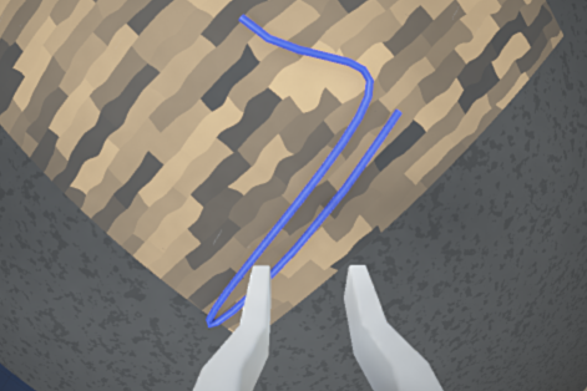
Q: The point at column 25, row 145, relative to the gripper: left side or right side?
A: Left
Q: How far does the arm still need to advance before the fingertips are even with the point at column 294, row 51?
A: 0.109 meters
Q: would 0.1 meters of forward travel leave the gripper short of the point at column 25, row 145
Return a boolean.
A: False
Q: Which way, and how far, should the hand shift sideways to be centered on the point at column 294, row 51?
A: Left 0.005 meters
